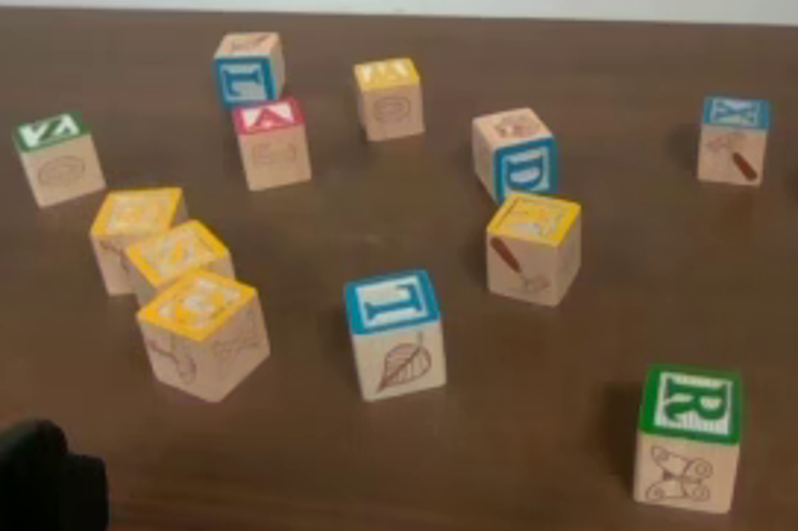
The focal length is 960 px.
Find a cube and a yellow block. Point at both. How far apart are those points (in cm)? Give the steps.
Cube: pixel (391, 306), depth: about 33.3 cm
Yellow block: pixel (535, 218), depth: about 38.0 cm
Offset in the image plane: about 5.7 cm
Depth offset = 38.0 - 33.3 = 4.7 cm
Distance = sqrt(offset in the image plane^2 + depth offset^2) = sqrt(5.7^2 + 4.7^2) = 7.4 cm
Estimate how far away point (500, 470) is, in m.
0.311
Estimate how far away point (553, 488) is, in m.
0.305
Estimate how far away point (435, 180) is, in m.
0.467
